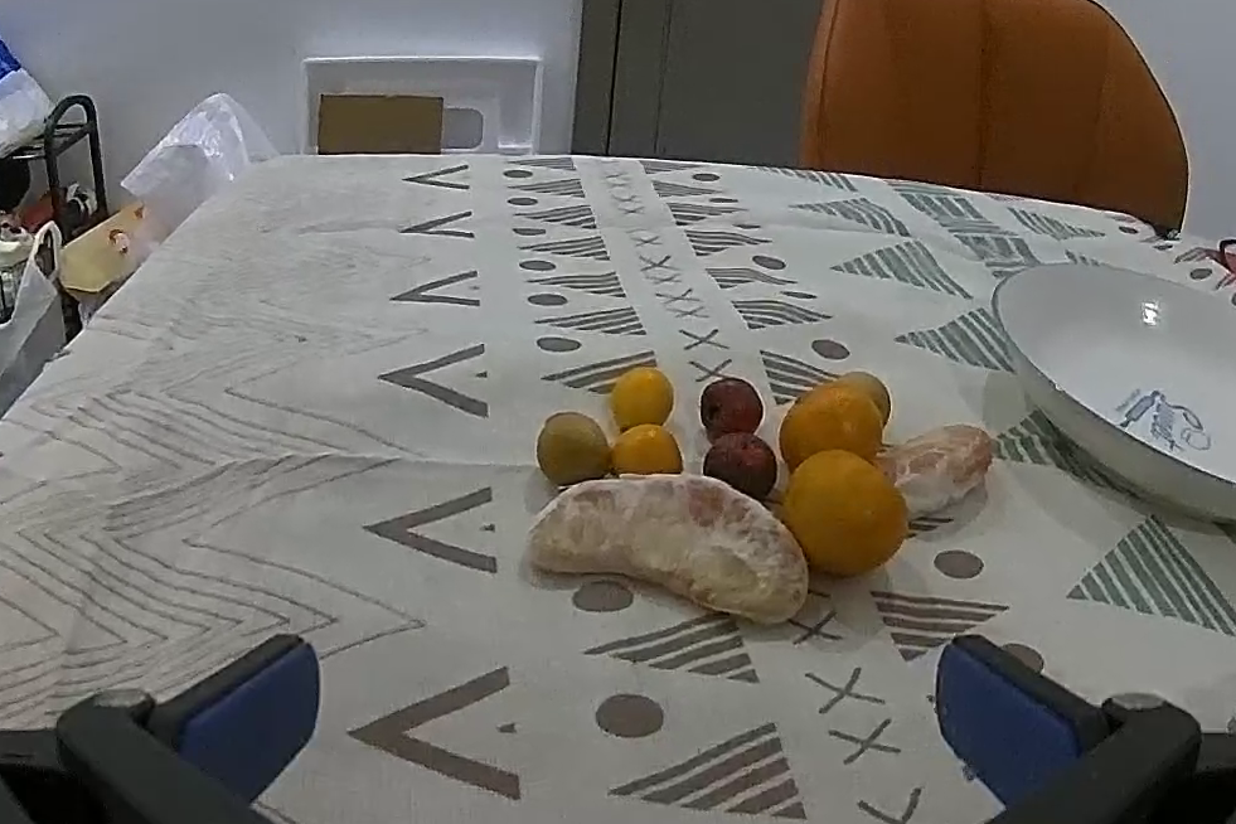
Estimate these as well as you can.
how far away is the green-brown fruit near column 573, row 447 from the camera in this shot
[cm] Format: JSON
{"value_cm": 32.0}
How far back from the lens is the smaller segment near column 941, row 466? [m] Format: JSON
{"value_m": 0.326}
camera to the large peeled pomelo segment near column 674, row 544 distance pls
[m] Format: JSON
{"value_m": 0.289}
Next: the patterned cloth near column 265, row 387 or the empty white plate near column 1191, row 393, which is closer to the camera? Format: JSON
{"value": "patterned cloth"}
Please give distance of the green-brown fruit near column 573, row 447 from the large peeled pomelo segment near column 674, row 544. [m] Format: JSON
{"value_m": 0.054}
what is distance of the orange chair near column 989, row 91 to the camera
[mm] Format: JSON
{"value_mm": 899}
